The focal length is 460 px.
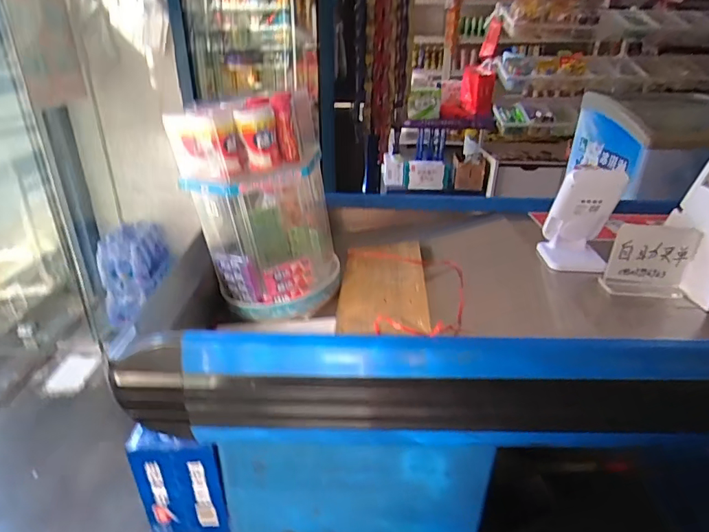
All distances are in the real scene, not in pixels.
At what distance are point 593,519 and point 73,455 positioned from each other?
4.917 feet

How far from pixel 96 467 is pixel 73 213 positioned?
1.018 meters

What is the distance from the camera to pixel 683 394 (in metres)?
0.540

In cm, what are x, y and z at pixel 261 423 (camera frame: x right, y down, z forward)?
(-11.5, 19.3, 56.7)

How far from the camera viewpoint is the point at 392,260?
2.704ft

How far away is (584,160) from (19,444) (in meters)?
2.593

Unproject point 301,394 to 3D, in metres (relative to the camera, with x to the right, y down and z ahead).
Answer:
(-0.063, 0.151, 0.544)

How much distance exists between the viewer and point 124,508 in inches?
50.49

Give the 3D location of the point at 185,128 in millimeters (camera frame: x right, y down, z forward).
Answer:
(-228, -186, 621)

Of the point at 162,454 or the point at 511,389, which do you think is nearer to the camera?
the point at 511,389

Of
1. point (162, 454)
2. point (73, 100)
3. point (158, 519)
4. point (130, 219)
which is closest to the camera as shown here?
point (162, 454)

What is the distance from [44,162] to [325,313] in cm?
163.1

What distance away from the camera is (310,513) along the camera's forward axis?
27.90 inches

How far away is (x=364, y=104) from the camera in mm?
2060

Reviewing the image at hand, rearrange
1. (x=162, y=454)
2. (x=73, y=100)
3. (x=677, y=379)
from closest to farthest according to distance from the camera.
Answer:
(x=677, y=379) → (x=162, y=454) → (x=73, y=100)

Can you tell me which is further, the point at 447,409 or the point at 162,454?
the point at 162,454

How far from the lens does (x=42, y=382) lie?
1.670 metres

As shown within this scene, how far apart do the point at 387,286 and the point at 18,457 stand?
134.3 centimetres

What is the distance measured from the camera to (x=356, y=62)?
1948 mm

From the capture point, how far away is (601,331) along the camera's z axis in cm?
71.7

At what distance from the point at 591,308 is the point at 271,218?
55.7 cm

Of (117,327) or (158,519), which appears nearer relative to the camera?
(158,519)

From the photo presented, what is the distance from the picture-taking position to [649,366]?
0.540 metres
